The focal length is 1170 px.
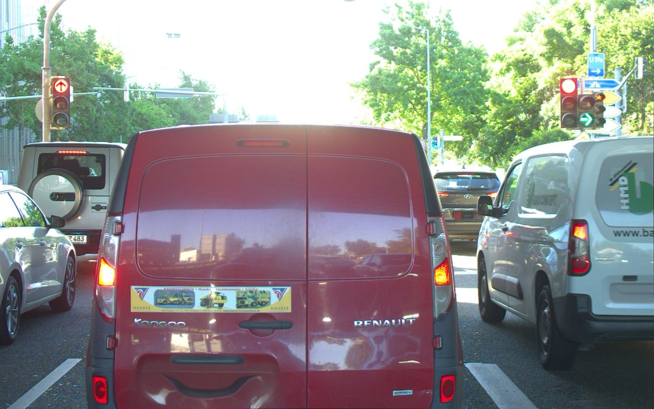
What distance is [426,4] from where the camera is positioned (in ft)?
245

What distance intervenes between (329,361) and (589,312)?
3721mm

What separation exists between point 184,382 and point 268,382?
36 cm

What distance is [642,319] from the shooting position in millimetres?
8179

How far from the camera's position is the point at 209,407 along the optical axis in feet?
16.6

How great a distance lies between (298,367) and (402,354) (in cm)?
46

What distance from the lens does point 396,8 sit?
75542 mm

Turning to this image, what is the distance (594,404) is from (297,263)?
3.65m

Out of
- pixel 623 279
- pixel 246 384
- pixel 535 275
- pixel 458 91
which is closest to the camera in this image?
pixel 246 384

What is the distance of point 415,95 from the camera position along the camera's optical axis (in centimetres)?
7257

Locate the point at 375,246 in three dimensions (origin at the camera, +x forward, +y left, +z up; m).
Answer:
(5.13, -0.22, -0.20)

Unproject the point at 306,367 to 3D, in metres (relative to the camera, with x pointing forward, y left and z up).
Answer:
(5.09, 0.08, -0.72)

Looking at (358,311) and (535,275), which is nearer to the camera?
(358,311)

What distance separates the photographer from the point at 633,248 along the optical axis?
8.16 m

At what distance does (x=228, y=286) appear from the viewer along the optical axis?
507 cm

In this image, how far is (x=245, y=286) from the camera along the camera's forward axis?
5047 mm

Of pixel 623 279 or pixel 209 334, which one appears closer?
pixel 209 334

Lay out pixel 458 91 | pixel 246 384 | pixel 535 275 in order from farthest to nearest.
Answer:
pixel 458 91, pixel 535 275, pixel 246 384

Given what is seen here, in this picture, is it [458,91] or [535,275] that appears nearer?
[535,275]

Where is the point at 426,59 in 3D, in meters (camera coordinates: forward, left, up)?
(70.99, -6.20, 8.52)

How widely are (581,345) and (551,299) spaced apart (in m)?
0.83

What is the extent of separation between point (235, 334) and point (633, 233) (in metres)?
4.06

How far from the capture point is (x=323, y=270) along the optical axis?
5.06 metres
